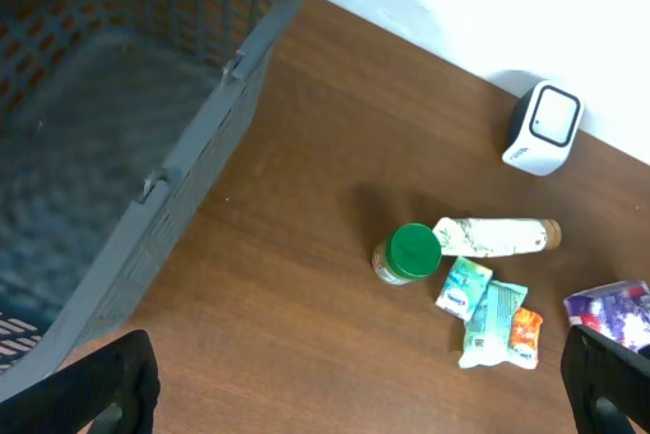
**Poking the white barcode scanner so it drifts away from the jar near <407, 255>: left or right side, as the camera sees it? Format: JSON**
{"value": "left"}

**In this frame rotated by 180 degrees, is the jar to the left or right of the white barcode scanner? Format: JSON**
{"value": "right"}

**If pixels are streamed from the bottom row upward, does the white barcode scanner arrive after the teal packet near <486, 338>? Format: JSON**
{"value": "yes"}

